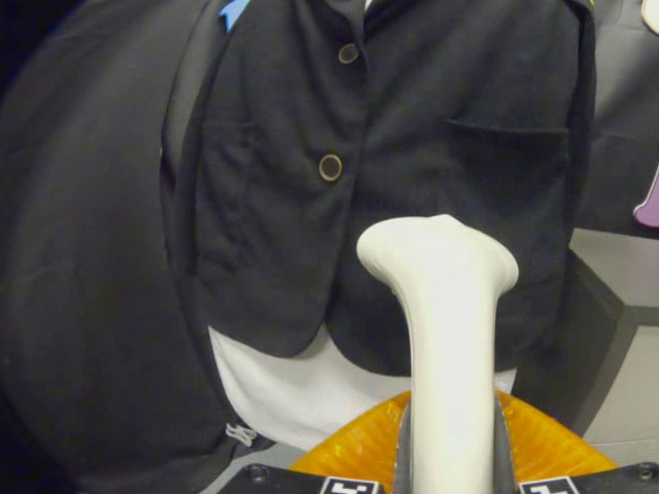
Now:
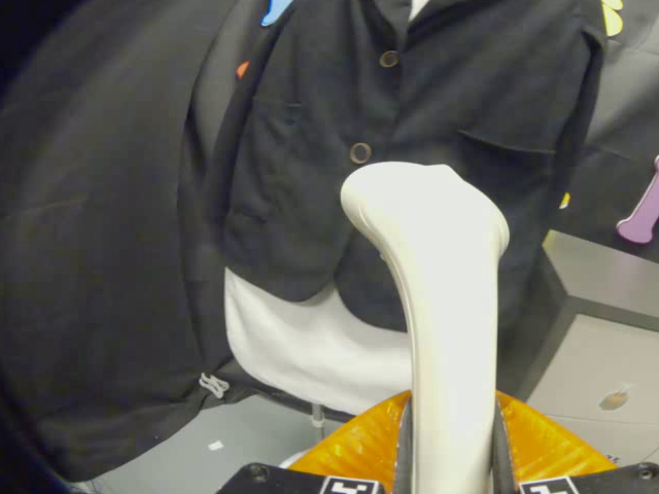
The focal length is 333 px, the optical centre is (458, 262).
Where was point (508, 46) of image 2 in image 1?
[482, 21]
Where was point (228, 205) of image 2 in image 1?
[196, 253]
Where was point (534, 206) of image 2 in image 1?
[555, 201]
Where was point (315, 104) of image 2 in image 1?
[271, 119]
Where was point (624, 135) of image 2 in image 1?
[623, 115]
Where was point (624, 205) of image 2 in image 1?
[636, 190]
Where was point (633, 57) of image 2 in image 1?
[613, 34]
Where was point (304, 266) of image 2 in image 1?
[289, 314]
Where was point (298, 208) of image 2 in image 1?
[270, 245]
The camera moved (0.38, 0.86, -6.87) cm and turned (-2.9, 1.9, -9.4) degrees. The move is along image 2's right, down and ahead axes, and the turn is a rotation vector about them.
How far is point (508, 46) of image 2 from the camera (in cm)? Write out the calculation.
Match in image 1: (482, 21)
Lens distortion: too large to triangulate
Depth by eye ≈ 27.9 cm
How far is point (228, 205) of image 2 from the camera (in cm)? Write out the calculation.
Match in image 1: (196, 253)
Lens distortion: too large to triangulate
Depth by eye ≈ 33.3 cm
